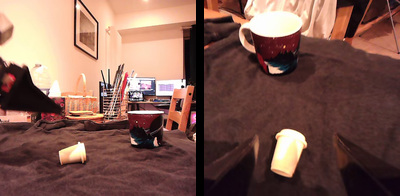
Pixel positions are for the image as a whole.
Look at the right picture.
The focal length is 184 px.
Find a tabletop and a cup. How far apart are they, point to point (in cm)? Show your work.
Tabletop: pixel (367, 98), depth ≈ 27.8 cm
Cup: pixel (274, 40), depth ≈ 26.4 cm
Difference in the image plane ≈ 16.2 cm
Depth difference = 27.8 - 26.4 = 1.4 cm
Total distance = √(difference in the image plane² + depth difference²) = √(16.2² + 1.4²) = 16.3 cm
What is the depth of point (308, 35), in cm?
56.0
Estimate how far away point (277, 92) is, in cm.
28.8
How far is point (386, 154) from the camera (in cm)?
21.9
